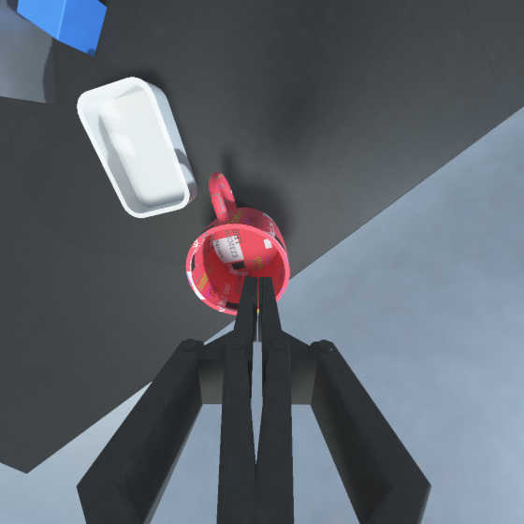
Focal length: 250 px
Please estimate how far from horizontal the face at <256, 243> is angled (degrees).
0

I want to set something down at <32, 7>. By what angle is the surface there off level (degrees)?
0

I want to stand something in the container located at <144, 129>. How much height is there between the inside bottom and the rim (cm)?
2.4

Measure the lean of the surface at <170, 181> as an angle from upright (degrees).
90

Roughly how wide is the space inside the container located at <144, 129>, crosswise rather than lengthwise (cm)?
6.1

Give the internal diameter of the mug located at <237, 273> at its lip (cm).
8.5

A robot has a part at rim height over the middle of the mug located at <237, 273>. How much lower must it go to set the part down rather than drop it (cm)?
7.2

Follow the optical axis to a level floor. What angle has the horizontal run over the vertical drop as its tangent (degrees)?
27

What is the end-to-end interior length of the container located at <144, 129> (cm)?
10.0

